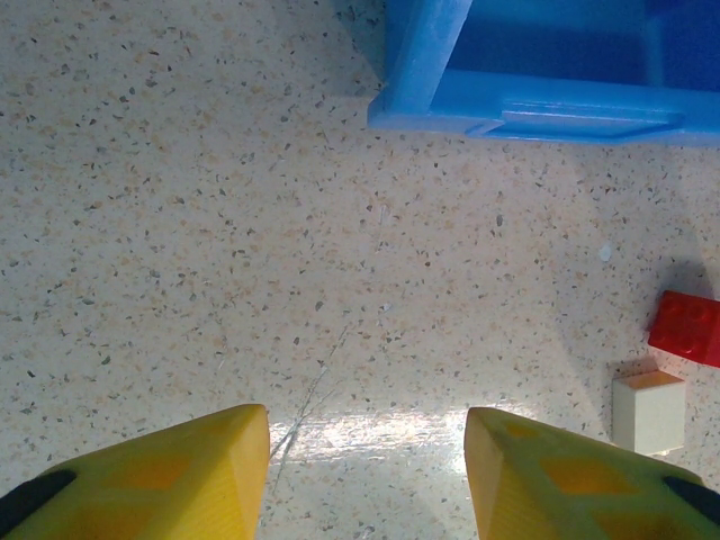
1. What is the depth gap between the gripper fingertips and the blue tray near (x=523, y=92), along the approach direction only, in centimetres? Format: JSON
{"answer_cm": 9.0}
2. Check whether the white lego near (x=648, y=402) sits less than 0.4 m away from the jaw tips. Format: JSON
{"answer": true}
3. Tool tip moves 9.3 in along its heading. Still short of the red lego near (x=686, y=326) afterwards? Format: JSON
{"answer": false}
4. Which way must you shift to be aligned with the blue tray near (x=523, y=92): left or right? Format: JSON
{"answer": "right"}
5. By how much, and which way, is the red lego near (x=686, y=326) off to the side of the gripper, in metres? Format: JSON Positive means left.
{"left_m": -0.161}
